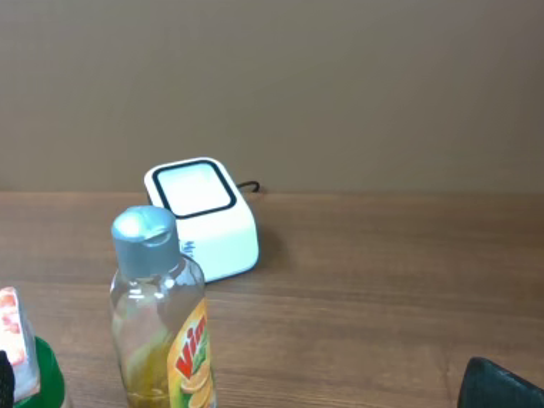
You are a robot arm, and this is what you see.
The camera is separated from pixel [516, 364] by 34.7 cm.
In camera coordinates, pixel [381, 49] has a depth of 54.2 cm.
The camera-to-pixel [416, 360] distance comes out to 35.3 cm.
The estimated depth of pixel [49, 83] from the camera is 60.7 cm.
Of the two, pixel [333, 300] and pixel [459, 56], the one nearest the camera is pixel [333, 300].
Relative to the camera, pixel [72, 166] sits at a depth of 66.2 cm.
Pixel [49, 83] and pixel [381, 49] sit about 43.3 cm from each other.
